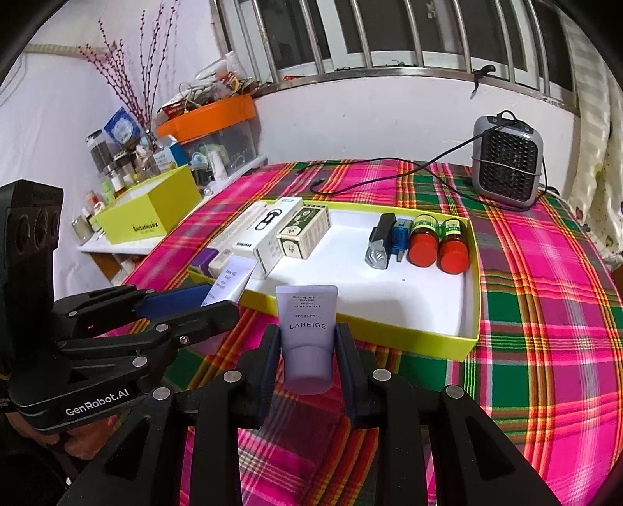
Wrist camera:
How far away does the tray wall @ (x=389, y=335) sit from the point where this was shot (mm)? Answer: 157 mm
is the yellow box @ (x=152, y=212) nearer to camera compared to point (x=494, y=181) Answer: no
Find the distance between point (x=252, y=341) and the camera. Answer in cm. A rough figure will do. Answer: 20 cm
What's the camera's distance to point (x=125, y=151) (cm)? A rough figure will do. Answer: 67 cm
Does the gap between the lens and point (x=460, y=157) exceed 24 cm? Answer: yes
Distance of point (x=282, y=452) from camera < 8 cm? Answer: no
